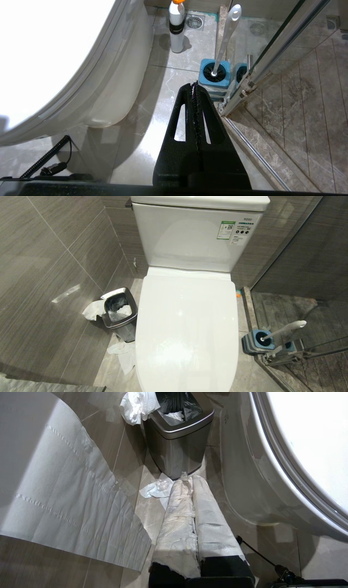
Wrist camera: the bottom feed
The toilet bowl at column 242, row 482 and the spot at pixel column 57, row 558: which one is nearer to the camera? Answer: the spot at pixel column 57, row 558
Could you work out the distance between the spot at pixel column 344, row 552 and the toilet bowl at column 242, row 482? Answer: 47 cm
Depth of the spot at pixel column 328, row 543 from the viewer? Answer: 70 cm
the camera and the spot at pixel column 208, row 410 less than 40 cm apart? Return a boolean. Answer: false
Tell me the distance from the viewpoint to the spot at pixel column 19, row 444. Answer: 13 cm
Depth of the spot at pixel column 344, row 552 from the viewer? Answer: 68 cm
